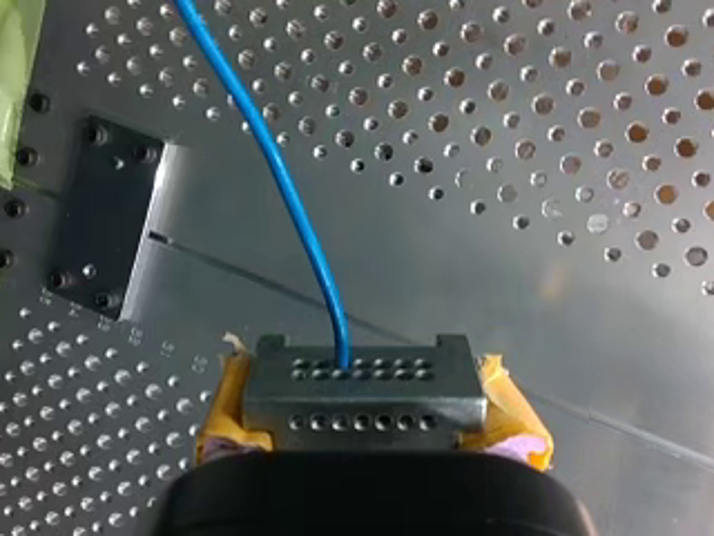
| distance camera to point (648, 300) | 28.5 centimeters |
| closest to lens, point (32, 412) or point (579, 476) | point (579, 476) |
| measured depth of point (286, 324) | 33.5 centimeters |
| point (59, 170) z distance from camera | 36.7 centimeters |
| Euclidean distance point (286, 324) to point (579, 476) | 15.3 centimeters |
| distance camera to point (228, 383) | 12.4 centimeters |
